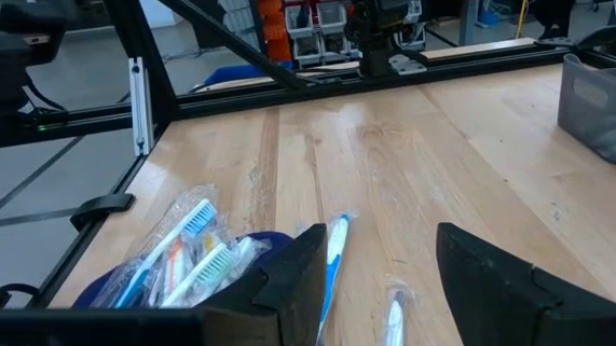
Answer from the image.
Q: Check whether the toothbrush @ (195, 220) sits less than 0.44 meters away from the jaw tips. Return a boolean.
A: True
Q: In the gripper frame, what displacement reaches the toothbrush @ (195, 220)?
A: Left 0.126 meters, down 0.069 meters, forward 0.141 meters
